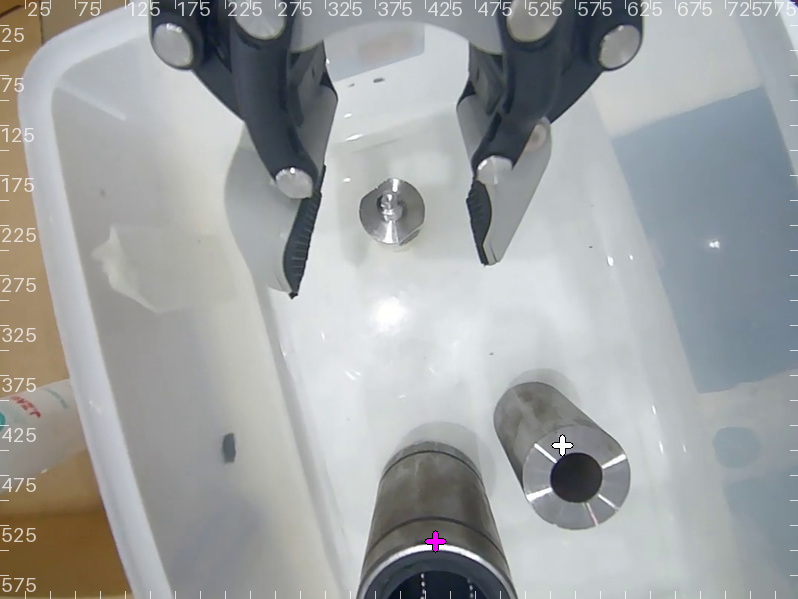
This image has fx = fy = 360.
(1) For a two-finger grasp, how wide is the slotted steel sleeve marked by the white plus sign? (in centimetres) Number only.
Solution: 3.6
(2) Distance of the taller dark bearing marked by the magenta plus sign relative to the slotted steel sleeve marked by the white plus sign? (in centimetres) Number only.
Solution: 5.5
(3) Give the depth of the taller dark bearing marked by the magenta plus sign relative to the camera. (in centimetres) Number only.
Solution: 10.9
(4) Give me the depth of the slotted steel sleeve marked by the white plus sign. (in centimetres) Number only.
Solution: 12.6
